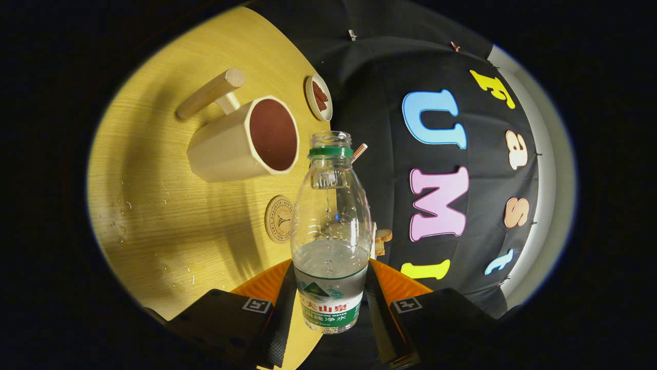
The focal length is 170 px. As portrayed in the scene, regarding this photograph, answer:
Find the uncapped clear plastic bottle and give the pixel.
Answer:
[331, 230]

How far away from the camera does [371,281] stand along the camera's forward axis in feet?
0.340

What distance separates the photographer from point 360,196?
0.108 meters

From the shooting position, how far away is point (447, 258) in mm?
625

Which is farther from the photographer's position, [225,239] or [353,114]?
[353,114]

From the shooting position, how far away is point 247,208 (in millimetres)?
215

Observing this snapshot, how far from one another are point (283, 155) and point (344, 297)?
16.2cm

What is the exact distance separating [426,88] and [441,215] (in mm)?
675

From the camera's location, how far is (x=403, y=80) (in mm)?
575

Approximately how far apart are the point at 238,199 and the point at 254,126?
0.113 meters

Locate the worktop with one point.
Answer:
(154,216)

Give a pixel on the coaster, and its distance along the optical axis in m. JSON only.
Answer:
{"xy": [279, 218], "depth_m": 0.269}

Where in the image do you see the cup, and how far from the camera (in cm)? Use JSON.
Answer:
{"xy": [244, 139], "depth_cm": 10.2}

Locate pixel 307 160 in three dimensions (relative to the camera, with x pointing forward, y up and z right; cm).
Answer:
(42.2, 9.3, -6.5)

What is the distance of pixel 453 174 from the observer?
58.2cm

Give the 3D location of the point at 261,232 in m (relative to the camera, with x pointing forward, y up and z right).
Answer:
(0.229, -0.069, -0.107)

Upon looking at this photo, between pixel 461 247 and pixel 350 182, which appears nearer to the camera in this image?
pixel 350 182

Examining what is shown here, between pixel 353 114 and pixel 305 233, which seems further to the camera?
pixel 353 114

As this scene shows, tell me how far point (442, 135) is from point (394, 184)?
0.335 meters

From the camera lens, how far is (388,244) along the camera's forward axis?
0.693 meters

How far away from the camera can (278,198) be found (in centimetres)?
28.0
